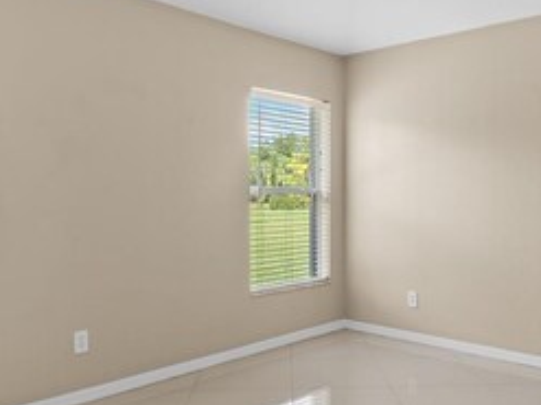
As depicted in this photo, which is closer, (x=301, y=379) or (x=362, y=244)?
(x=301, y=379)

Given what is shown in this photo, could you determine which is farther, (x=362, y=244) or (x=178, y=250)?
(x=362, y=244)

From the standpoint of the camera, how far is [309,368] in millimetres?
4008

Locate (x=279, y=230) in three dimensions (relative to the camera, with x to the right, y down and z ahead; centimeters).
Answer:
(10, 23, 464)

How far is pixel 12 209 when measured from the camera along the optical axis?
10.4 ft

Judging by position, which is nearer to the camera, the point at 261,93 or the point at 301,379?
the point at 301,379

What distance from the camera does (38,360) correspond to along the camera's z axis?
3.29 m

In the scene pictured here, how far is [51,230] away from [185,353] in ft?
4.05

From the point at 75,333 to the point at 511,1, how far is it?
337 cm

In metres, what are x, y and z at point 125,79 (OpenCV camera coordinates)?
(-0.87, -0.76, 3.64)

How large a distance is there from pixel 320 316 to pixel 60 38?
2.94m

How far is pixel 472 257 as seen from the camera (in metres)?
4.23

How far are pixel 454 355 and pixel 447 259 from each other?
72 centimetres

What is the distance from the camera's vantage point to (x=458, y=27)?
13.6 ft

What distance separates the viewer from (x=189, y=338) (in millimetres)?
3972

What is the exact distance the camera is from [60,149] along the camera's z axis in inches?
132

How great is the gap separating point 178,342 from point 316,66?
249cm

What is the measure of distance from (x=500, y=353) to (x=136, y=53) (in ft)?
10.6

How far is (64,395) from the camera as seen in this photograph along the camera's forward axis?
3.38m

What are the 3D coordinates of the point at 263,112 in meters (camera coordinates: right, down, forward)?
(-0.03, -0.70, 4.53)

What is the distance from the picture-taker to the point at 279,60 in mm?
4555
